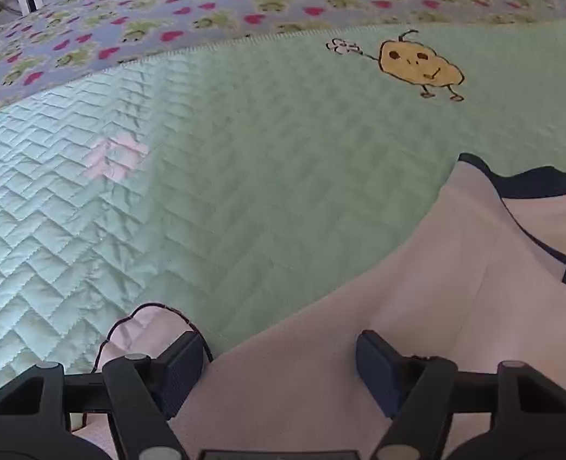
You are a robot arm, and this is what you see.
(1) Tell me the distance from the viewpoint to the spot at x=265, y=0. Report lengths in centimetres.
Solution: about 50.7 cm
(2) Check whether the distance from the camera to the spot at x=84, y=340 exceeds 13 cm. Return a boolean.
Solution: true
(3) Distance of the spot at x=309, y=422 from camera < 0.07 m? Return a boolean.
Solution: false
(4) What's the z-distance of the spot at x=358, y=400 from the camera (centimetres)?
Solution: about 13.5 cm
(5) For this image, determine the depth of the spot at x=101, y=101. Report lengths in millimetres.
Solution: about 319 mm
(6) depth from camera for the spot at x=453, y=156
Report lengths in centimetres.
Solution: about 23.4 cm
